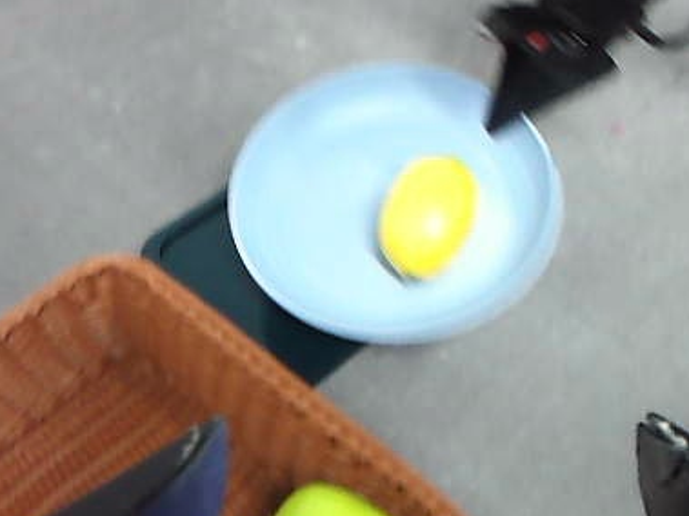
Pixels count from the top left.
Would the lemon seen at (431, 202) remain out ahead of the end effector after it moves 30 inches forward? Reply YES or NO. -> NO
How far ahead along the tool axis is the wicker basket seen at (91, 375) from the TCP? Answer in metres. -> 0.332 metres
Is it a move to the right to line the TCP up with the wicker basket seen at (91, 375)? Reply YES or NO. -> NO
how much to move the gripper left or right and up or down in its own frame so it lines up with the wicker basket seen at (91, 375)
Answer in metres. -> 0.207 metres to the left, 0.159 metres down
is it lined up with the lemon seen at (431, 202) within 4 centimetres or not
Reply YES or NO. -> NO
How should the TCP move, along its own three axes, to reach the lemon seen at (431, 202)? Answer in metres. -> 0.002 metres to the left, 0.069 metres down, 0.400 metres forward
